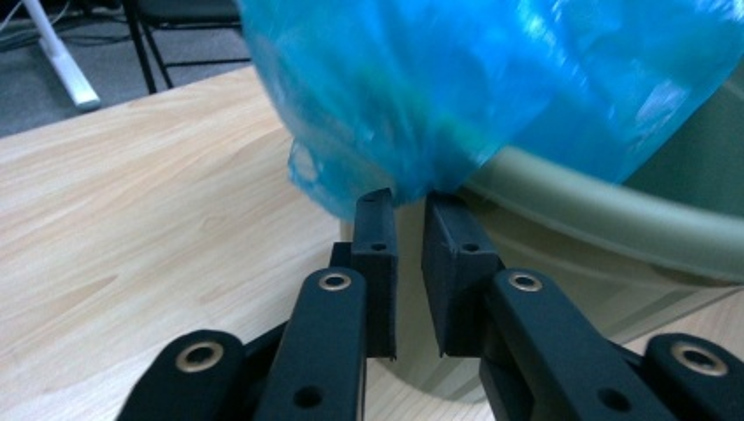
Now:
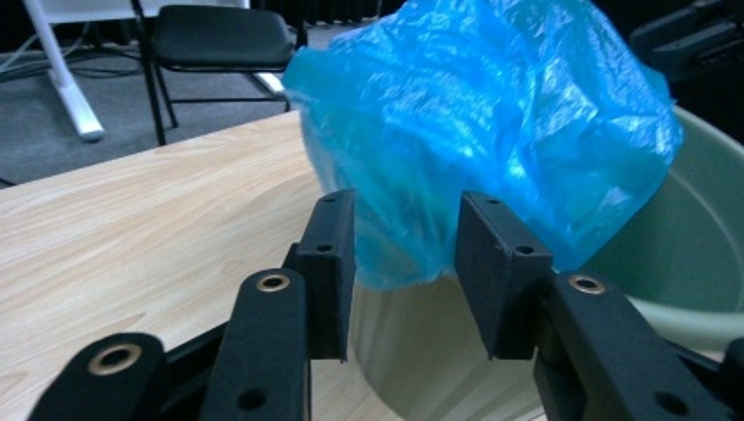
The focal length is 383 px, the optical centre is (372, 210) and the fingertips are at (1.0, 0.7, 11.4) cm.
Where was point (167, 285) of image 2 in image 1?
[141, 244]
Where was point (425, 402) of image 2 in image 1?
[421, 366]
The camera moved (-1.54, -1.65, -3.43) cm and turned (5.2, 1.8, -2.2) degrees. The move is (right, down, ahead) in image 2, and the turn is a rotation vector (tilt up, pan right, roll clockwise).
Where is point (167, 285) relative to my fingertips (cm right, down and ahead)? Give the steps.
Same point in image 1: (141, 244)
Lens distortion: small
Corrected for the turn = (141, 244) rotated by (-5.2, -1.8, 2.2) degrees = (120, 271)
Shift in x = 120 - 167 = -47 px
Pixels from centre = 120 - 372 = -252 px
Depth = (focal length * move right - pixels from centre * move ahead) / shift = (383 * (-1.54) - (-252) * (-3.43)) / (-47) = (-589.82 - 864.36) / (-47) = -1454.18 / (-47) = 30.9 cm
Right of the camera ~ -16.7 cm
Down from the camera ~ 6.1 cm
From the fingertips = (right, down, depth) - fingertips = (-16.7, 6.1, 30.9) - (1.0, 0.7, 11.4) = (-17.7, 5.4, 19.5) cm
Between the fingers? no
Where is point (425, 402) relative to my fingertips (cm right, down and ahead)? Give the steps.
Same point in image 1: (421, 366)
Lens distortion: small
Corrected for the turn = (421, 366) rotated by (-5.2, -1.8, 2.2) degrees = (404, 409)
Shift in x = 404 - 425 = -21 px
Pixels from centre = 404 - 372 = 32 px
Depth = (focal length * move right - pixels from centre * move ahead) / shift = (383 * (-1.54) - 32 * (-3.43)) / (-21) = (-589.82 - (-109.76)) / (-21) = -480.06 / (-21) = 22.9 cm
Right of the camera = (x - centre x) * depth / focal length = (425 - 372) * 22.9 / 383 = 3.2 cm
Down from the camera = (y - centre y) * depth / focal length = (402 - 210) * 22.9 / 383 = 11.5 cm
From the fingertips = (right, down, depth) - fingertips = (3.2, 11.5, 22.9) - (1.0, 0.7, 11.4) = (2.2, 10.8, 11.5) cm
Between the fingers? no
